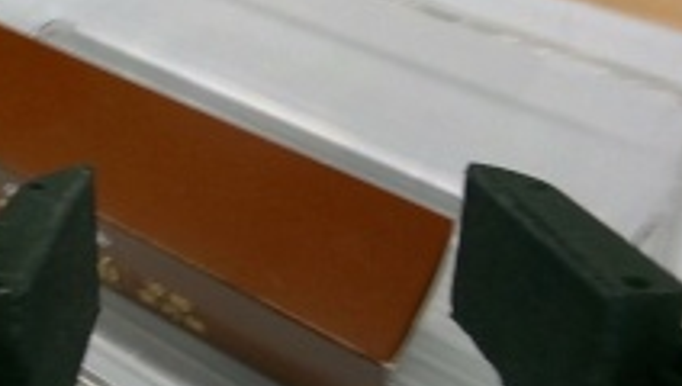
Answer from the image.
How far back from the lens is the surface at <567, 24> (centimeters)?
It's about 34.9 centimeters away.
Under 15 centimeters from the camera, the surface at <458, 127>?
Nope.
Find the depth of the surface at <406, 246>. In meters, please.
Maybe 0.191 meters.
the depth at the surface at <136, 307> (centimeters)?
That's 22.8 centimeters.
